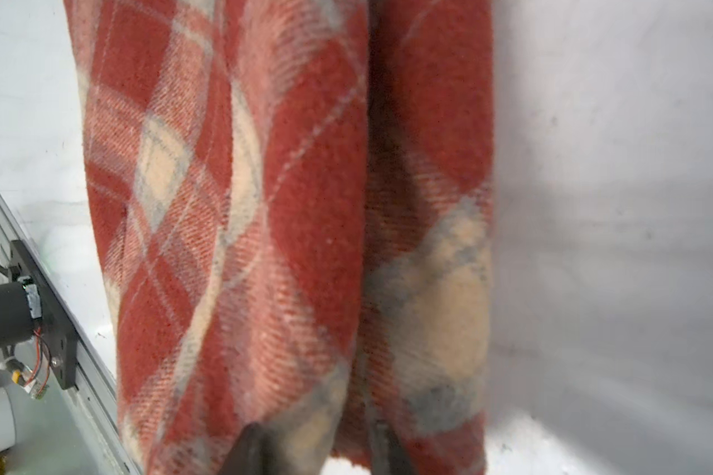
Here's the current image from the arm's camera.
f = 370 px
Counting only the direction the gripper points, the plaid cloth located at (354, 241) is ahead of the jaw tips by 1 cm.
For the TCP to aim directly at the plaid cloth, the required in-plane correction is 1 cm right and 5 cm up.
